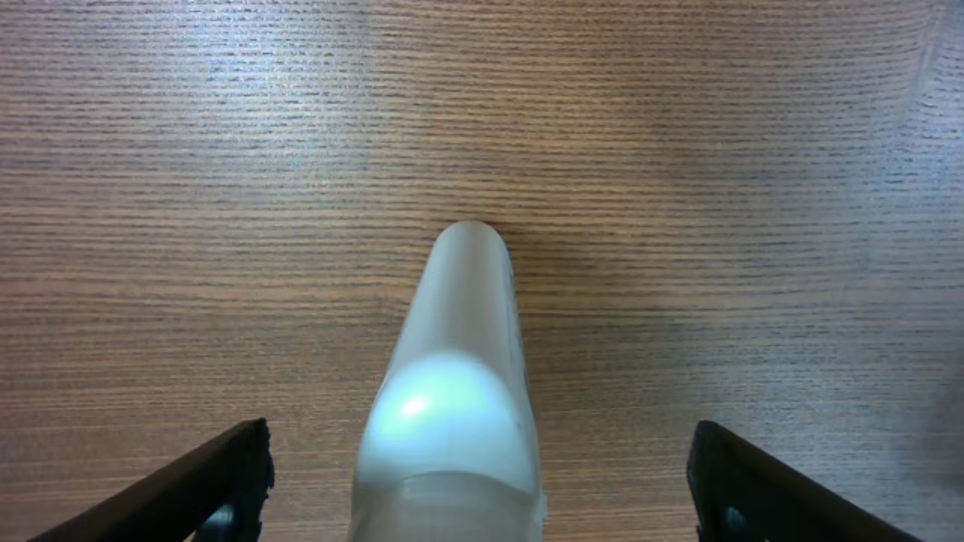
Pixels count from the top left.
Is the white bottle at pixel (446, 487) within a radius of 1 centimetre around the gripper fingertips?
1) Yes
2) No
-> 2
